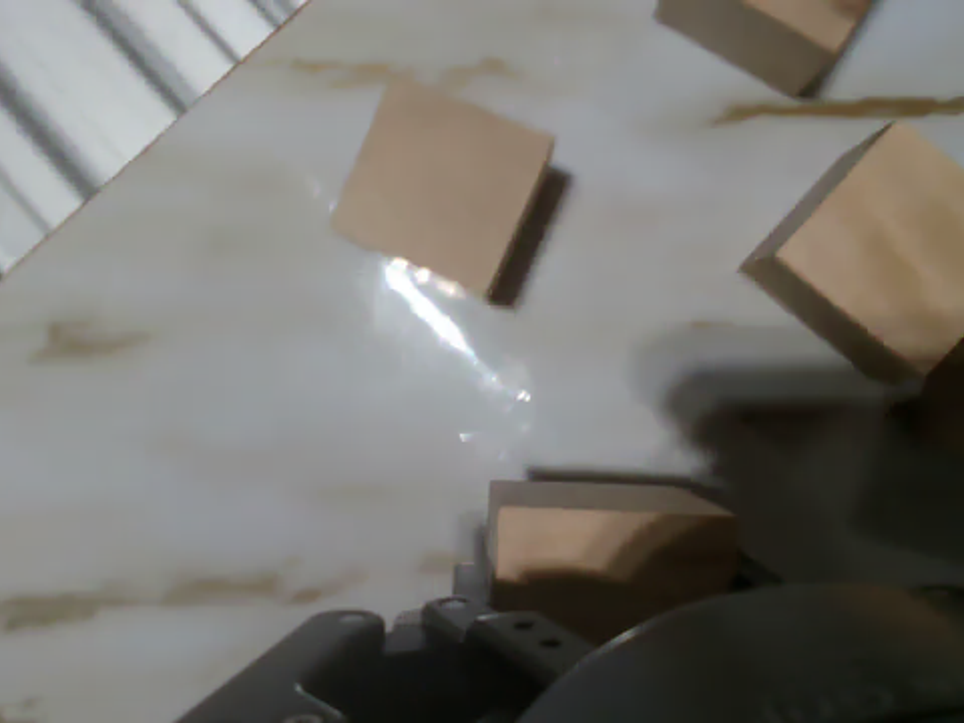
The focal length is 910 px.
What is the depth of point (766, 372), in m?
0.289
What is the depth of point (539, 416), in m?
0.296
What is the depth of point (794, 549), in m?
0.290
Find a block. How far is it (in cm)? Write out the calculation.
Location: (448, 169)
Opposite edges: (361, 151), (522, 218)
Size in pixels = sqrt((522 - 361)^2 + (218 - 151)^2) = 174 px
Actual size: about 4.8 cm
Depth = focal length * actual size / size in pixels = 910 * 4.8 / 174 = 25.1 cm
